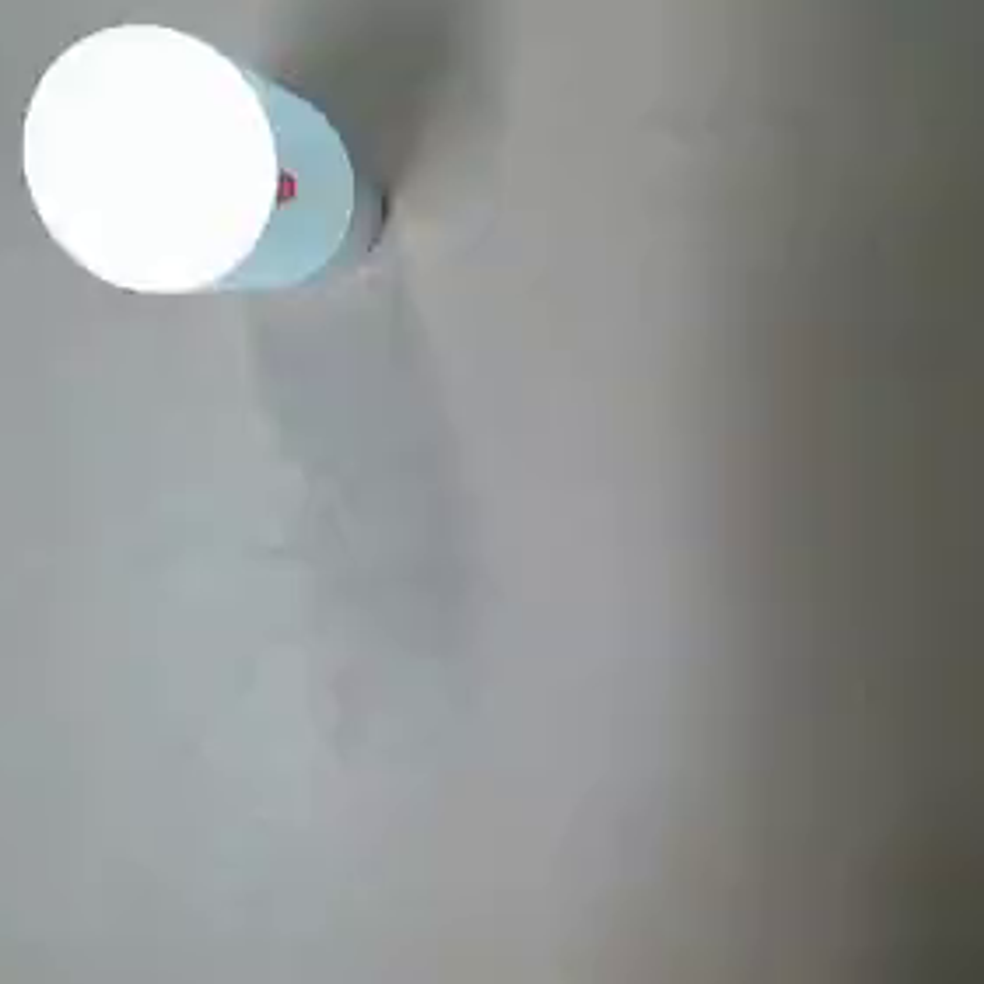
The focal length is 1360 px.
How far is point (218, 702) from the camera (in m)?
0.537
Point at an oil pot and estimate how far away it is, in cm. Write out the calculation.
Position in the image: (148, 159)
Edge pixels: (133, 290), (253, 72)
Span in the image = √((253 - 133)² + (290 - 72)²) = 249 px
Physical span ≈ 5.8 cm
Distance from the camera = focal length × physical span / span in the image = 1360 × 5.8 / 249 = 31.7 cm
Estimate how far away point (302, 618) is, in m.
0.529
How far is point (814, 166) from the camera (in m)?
0.485
